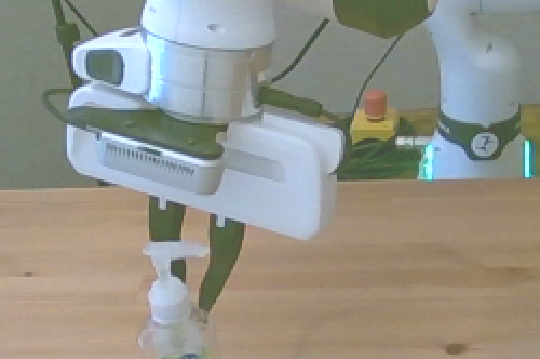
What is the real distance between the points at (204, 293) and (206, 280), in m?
0.01
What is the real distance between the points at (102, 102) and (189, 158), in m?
0.07
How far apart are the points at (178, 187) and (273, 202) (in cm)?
7.2
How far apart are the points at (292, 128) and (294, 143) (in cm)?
1.1
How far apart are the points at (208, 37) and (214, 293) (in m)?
0.20
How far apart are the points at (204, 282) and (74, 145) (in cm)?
13.5
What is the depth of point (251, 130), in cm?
55.8
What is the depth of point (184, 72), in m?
0.53
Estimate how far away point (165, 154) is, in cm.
58.8
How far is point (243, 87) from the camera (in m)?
0.54
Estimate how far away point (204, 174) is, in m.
0.58
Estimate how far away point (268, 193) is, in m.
0.57
